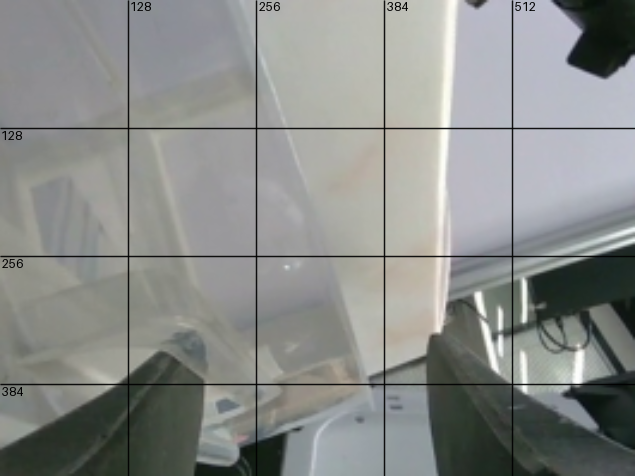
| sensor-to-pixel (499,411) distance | 9.6 centimeters |
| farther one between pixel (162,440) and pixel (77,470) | Pixel (162,440) |
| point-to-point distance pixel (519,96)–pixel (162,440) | 64.2 centimeters |
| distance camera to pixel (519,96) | 67.7 centimeters |
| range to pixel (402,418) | 38.5 centimeters |
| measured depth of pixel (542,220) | 78.3 centimeters |
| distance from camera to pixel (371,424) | 37.8 centimeters |
